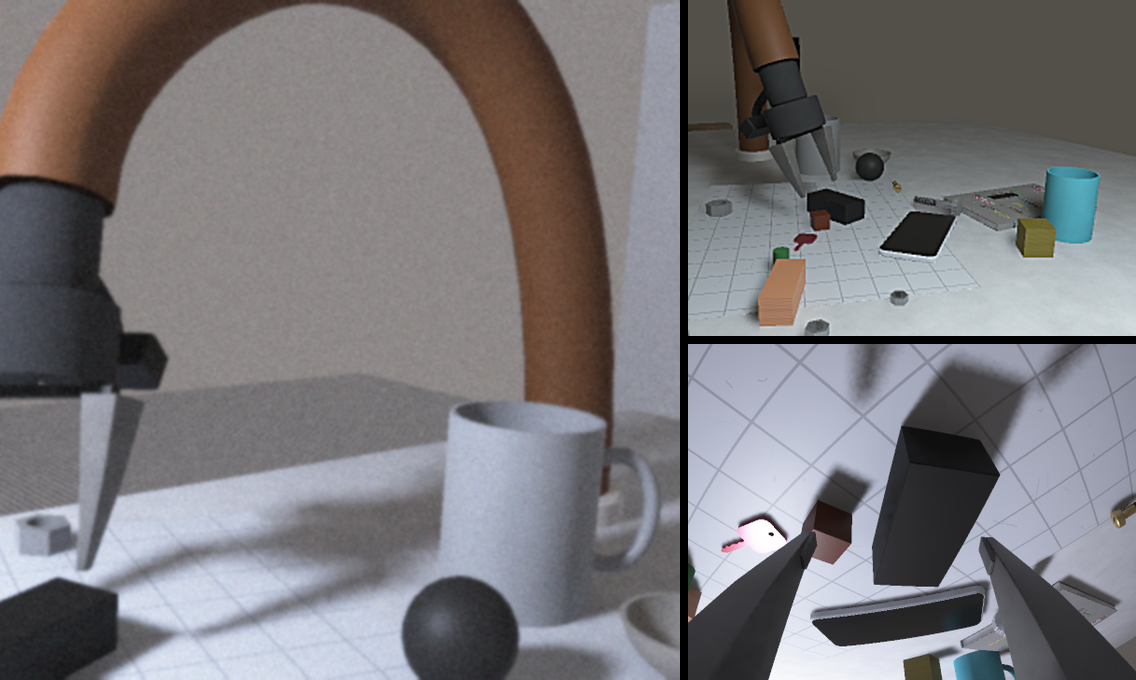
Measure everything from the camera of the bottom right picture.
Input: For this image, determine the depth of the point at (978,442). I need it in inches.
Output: 5.5in.
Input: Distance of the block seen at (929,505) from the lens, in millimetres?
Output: 128mm.
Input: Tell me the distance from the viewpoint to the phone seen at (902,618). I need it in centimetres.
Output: 25.2cm.
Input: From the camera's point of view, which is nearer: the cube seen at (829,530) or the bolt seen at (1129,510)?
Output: The cube.
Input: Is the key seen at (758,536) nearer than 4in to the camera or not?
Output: No.
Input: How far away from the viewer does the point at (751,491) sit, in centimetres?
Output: 14.6cm.
